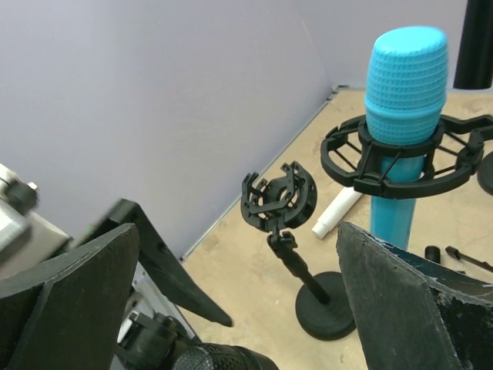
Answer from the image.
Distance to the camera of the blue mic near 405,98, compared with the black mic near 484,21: closer.
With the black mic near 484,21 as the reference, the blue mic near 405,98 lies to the left in the picture.
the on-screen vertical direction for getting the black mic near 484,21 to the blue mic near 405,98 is down
